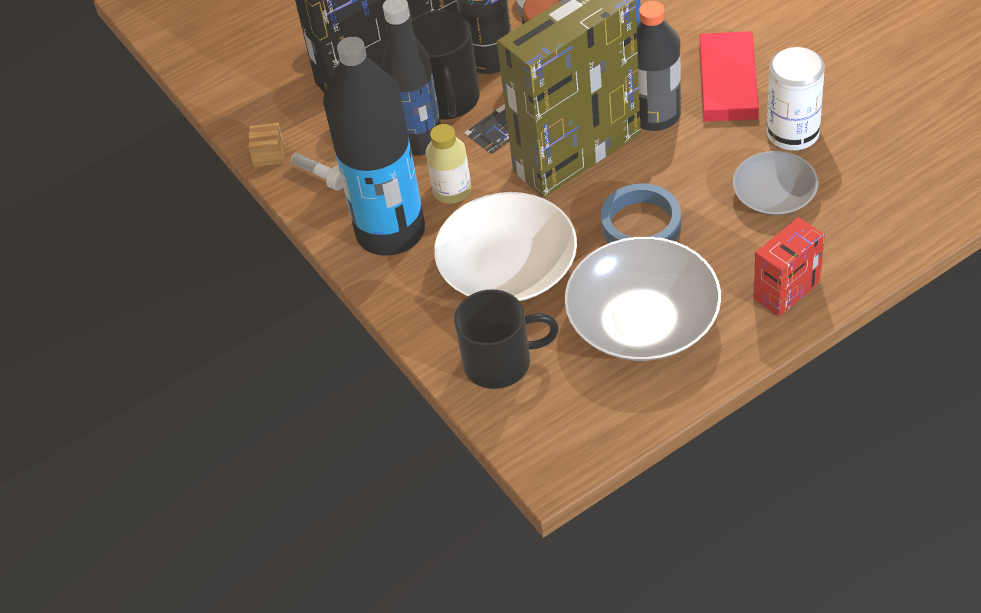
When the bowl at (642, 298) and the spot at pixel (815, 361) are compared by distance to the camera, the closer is the bowl at (642, 298).
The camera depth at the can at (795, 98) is 2.1 m.
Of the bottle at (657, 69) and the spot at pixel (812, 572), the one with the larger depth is the spot at pixel (812, 572).
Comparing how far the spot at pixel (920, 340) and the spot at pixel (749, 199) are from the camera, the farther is the spot at pixel (920, 340).
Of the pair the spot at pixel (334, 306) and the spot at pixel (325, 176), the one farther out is the spot at pixel (334, 306).
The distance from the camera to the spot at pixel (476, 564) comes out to 2.6 m.
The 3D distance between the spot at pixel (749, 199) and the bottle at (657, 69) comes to 0.2 m.
